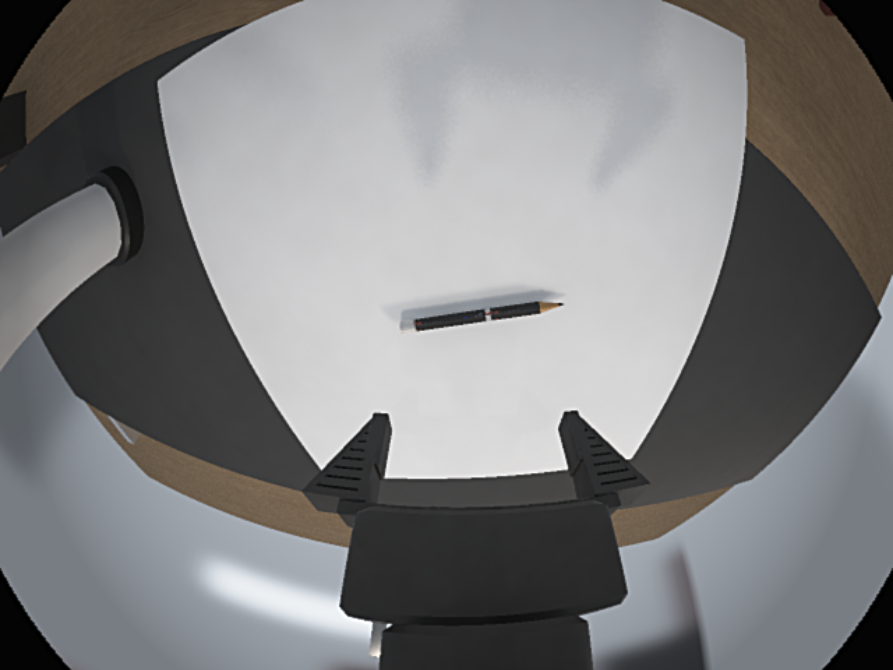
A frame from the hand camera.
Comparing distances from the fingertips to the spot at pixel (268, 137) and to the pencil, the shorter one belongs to the pencil.
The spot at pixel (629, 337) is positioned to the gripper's right.
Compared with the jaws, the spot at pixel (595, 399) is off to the right.
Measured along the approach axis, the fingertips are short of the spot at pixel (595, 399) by nine centimetres.
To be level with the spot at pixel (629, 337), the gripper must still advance nine centimetres.
